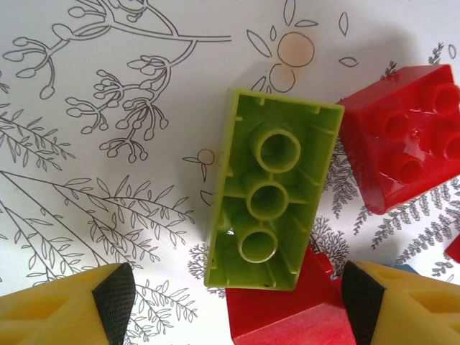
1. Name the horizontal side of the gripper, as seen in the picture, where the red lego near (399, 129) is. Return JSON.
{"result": "right"}
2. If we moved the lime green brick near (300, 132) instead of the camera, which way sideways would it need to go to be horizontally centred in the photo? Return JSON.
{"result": "left"}
